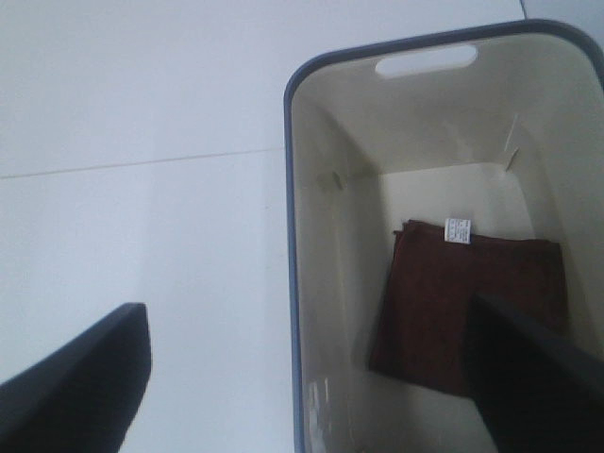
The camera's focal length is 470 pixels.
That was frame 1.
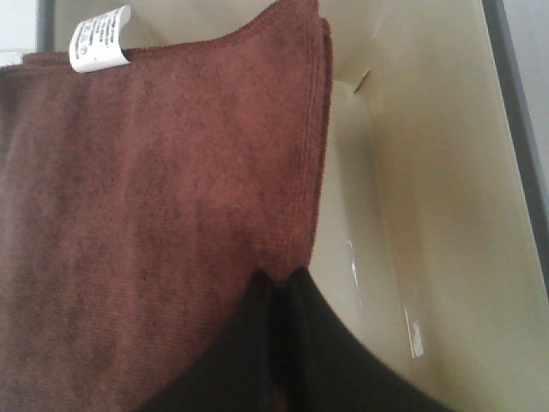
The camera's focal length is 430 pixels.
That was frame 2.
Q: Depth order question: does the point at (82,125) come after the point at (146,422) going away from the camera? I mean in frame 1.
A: Yes.
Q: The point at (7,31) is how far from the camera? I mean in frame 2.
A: 17.3 inches.
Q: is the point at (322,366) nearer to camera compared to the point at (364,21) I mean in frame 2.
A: Yes.
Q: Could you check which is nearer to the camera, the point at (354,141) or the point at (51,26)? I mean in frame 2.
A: The point at (51,26).
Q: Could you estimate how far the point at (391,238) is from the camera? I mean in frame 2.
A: 16.3 inches.
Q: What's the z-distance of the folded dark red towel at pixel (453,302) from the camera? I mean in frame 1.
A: 19.4 inches.
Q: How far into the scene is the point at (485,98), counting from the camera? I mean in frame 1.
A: 18.3 inches.
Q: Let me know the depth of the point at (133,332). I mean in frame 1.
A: 4.3 inches.
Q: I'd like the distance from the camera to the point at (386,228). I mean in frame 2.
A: 16.4 inches.
